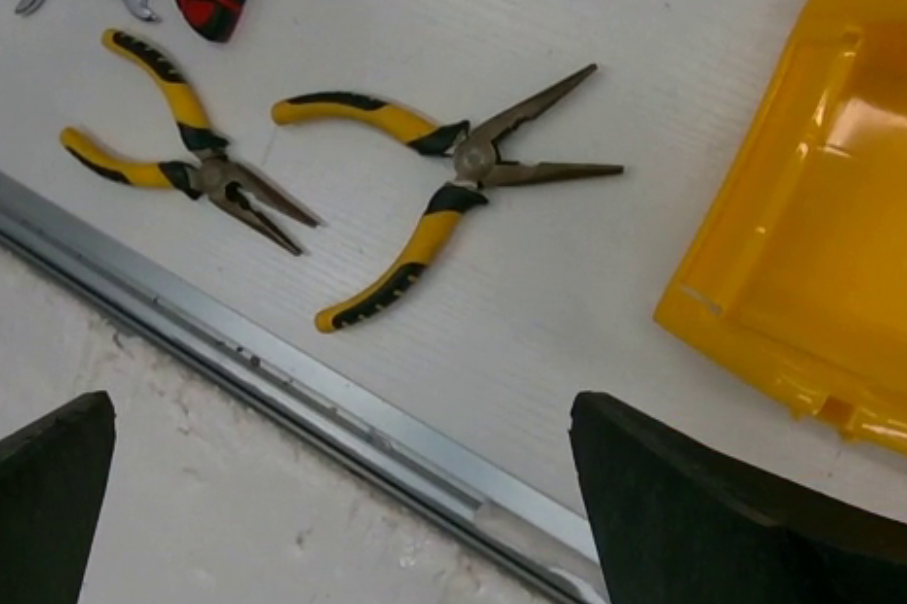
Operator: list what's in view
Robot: two pliers, yellow plastic bin or tray, metal rail, black gripper fingers, partial tools at top edge
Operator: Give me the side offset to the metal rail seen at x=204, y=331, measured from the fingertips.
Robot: Something like 7.1 cm left.
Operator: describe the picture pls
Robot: A wrist-camera view looks down at yellow-and-black handled pliers on a white surface, with a metal strip running diagonally, a yellow plastic object on the right and dark gripper fingers at the bottom.
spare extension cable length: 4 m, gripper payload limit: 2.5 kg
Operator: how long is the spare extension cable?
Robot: The spare extension cable is 4 m long.
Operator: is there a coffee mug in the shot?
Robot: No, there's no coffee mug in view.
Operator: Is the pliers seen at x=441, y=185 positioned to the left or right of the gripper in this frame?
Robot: Pretty sure it's right.
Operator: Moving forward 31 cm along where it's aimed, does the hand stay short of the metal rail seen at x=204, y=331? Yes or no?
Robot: No.
